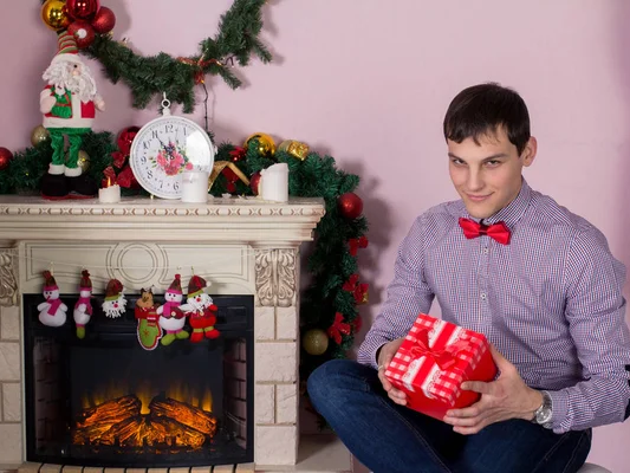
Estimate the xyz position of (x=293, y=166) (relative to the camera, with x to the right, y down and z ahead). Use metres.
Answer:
(-0.06, -0.21, 2.73)

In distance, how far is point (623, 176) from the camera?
2.88 meters

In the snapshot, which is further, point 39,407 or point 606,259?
point 39,407

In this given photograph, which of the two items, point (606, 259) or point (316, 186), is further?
point (316, 186)

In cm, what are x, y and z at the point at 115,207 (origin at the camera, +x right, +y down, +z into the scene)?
(-54, -8, 250)

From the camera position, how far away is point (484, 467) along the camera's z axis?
1835 millimetres

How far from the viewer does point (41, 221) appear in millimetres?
2535

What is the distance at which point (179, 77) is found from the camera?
272 centimetres

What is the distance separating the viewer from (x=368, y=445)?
191 centimetres

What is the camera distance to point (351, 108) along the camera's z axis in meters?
2.83

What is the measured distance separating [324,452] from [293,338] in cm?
42

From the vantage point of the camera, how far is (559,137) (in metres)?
2.85

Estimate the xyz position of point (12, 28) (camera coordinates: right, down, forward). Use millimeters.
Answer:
(-894, -613, 2732)

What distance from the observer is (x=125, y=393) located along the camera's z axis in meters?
2.72

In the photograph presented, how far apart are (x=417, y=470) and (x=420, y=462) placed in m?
0.01

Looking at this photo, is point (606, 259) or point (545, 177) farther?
point (545, 177)

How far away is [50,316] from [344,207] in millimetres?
901

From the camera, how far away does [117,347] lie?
2.68m

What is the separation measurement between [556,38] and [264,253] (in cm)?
112

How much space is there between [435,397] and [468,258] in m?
0.45

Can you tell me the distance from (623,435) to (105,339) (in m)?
1.68
